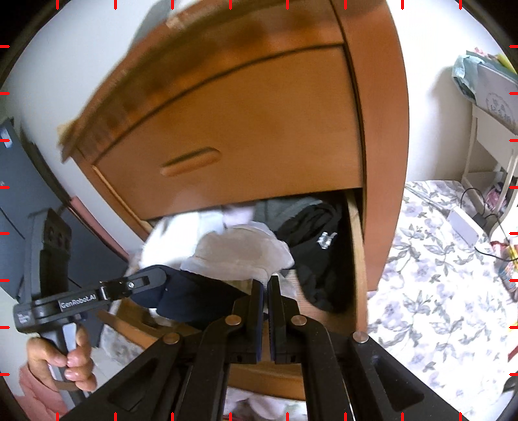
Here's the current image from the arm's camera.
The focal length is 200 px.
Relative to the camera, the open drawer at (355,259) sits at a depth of 7.3 inches.
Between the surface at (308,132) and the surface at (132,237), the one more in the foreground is the surface at (308,132).
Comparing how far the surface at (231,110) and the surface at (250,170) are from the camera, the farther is the surface at (250,170).
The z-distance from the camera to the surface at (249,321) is 3.2 inches.
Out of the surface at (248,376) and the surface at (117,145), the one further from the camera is the surface at (117,145).
